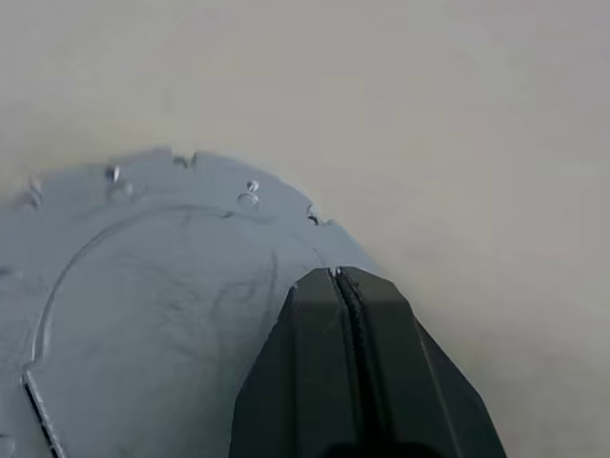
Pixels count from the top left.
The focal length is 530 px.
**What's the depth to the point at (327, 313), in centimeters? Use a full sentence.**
The range from the camera to the point at (327, 313) is 7.4 centimeters.

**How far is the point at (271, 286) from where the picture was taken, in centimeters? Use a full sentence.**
From the lens, the point at (271, 286) is about 10.5 centimeters away.

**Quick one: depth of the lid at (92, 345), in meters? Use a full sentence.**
Measured from the camera, the lid at (92, 345) is 0.085 meters away.

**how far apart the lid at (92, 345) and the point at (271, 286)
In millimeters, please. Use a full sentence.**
A straight line from the lid at (92, 345) to the point at (271, 286) would be 35 millimeters long.

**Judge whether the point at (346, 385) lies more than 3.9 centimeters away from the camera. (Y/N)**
Y

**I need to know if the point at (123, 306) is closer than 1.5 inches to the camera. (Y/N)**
N

